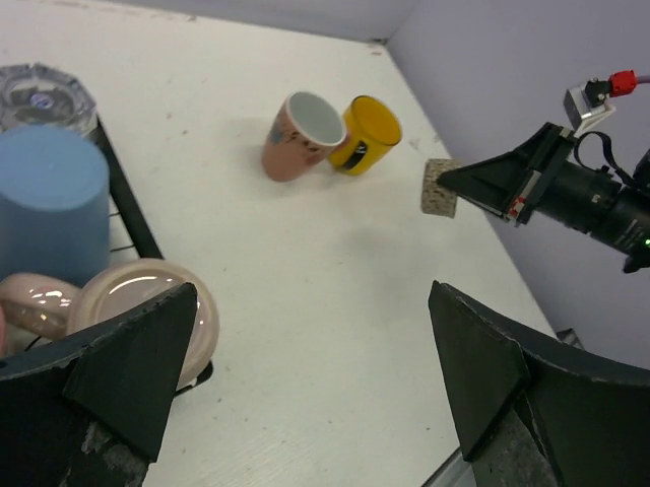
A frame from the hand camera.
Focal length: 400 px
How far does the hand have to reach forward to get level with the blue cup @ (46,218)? roughly 0.080 m
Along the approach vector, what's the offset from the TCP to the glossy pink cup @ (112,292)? roughly 0.050 m
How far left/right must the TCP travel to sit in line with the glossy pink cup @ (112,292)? left: 0.117 m
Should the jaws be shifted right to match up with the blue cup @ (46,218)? no
